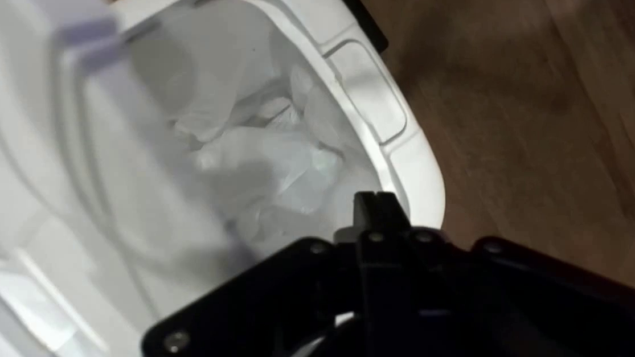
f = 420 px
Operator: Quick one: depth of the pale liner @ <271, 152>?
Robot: 33.0 centimetres
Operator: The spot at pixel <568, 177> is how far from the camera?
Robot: 108.0 centimetres
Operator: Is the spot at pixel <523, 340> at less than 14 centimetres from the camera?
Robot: yes
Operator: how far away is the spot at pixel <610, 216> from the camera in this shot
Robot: 112.1 centimetres
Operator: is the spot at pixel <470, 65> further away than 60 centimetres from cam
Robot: yes
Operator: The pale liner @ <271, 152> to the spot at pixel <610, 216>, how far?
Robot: 113.2 centimetres
